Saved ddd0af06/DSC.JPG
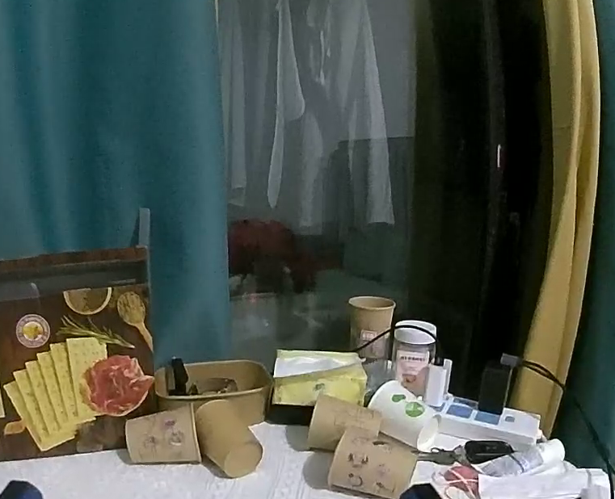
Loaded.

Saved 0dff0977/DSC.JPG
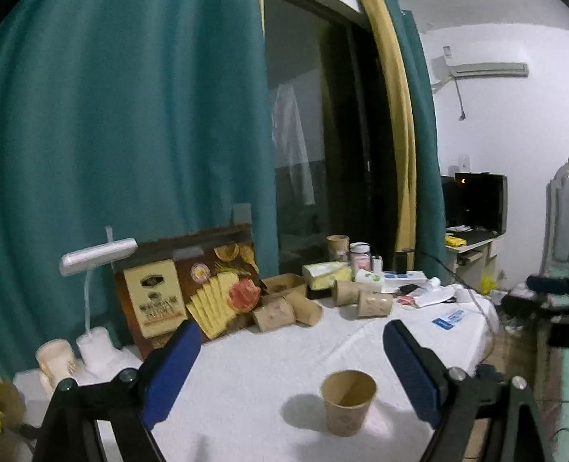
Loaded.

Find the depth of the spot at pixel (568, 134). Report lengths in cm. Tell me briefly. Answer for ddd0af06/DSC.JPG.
Close to 93.9 cm.
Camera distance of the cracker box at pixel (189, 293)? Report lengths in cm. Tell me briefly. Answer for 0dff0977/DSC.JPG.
It's roughly 49.9 cm from the lens.
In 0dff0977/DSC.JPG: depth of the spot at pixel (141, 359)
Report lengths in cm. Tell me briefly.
I'd say 44.8 cm.
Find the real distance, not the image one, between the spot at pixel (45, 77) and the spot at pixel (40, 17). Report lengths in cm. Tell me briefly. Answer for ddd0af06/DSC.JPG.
Roughly 9.3 cm in a straight line.
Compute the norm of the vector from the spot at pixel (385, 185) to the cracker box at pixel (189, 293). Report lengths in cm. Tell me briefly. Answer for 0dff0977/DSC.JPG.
My estimate is 109.4 cm.
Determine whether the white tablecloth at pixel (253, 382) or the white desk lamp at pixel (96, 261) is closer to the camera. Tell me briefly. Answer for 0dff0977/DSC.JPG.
It's the white desk lamp.
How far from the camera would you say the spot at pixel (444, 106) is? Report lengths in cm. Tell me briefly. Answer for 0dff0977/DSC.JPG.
Around 175.2 cm.
